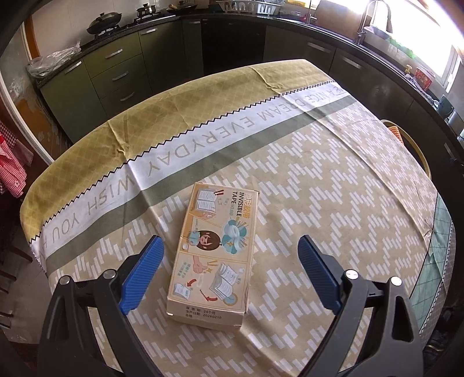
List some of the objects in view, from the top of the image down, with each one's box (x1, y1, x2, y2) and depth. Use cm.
green kitchen cabinet: [139, 21, 188, 94], 105.3 cm
green kitchen cabinet: [263, 26, 336, 73], 67.8 cm
patterned tablecloth: [21, 60, 454, 377], 18.4 cm
invisible tape box: [166, 182, 259, 331], 11.1 cm

